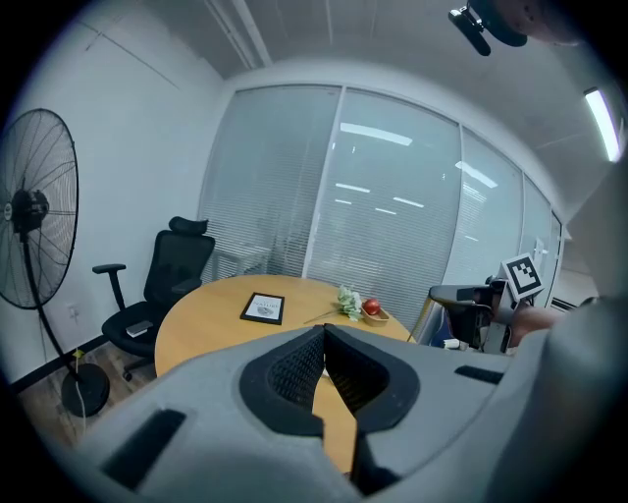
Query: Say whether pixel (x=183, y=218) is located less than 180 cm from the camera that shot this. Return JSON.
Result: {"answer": true}
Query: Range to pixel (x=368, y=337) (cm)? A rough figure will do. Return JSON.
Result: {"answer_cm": 8}
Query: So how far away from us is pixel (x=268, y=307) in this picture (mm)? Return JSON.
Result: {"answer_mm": 569}
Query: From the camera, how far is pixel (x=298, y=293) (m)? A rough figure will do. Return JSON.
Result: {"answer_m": 0.79}
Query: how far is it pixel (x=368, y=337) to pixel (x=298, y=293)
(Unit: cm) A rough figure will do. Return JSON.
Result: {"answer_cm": 74}
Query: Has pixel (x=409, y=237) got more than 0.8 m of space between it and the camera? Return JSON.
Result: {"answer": true}
